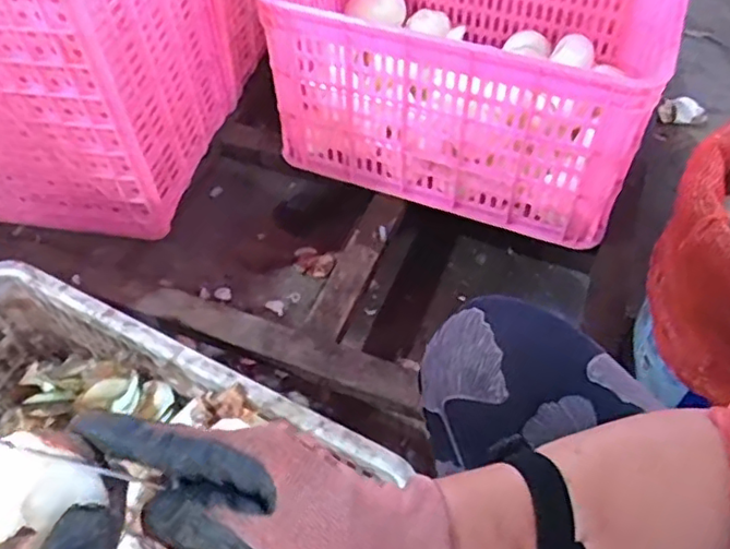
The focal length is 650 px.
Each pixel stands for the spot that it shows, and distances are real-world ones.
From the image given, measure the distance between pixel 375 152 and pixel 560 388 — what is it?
61.2 centimetres

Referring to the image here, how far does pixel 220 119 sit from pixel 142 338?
1.606 feet

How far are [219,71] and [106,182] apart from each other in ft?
0.892

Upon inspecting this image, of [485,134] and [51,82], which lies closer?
[51,82]

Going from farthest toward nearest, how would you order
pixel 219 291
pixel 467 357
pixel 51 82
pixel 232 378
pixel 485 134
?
pixel 219 291 → pixel 485 134 → pixel 51 82 → pixel 232 378 → pixel 467 357

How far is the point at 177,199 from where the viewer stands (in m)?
0.945

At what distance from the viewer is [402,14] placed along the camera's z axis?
1054mm

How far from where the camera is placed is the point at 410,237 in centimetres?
108.6

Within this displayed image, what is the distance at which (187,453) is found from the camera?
1.008ft

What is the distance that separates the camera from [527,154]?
34.10 inches

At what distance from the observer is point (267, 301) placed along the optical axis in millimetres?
1025

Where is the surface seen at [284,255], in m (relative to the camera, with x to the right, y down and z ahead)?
(-0.135, -0.032, 1.098)

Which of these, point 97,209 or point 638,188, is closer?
point 97,209

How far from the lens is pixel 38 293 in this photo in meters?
0.713

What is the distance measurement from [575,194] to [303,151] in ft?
1.374

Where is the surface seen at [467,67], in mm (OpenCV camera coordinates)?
(124, -251, 775)

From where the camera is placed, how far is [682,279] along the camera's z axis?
67.1 centimetres

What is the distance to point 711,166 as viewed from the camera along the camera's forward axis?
26.12 inches

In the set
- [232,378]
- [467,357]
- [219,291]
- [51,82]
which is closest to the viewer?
[467,357]

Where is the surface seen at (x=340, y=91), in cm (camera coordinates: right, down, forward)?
(-3.3, -25.4, 89.1)

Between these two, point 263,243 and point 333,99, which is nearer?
point 333,99

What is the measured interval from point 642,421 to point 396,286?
0.674 metres

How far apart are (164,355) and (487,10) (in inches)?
32.00
